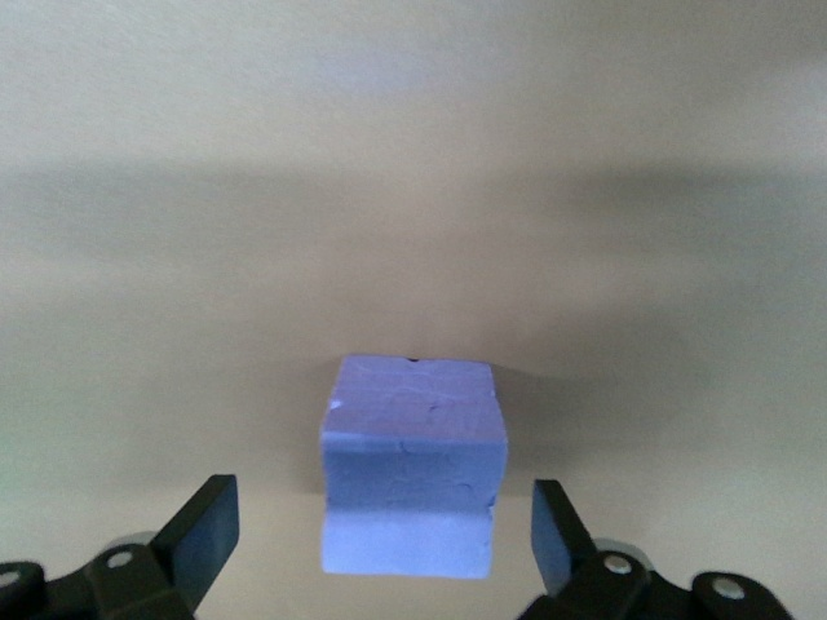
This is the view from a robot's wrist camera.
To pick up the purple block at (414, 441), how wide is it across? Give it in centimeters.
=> 5.7cm
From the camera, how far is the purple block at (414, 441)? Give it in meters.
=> 0.155m
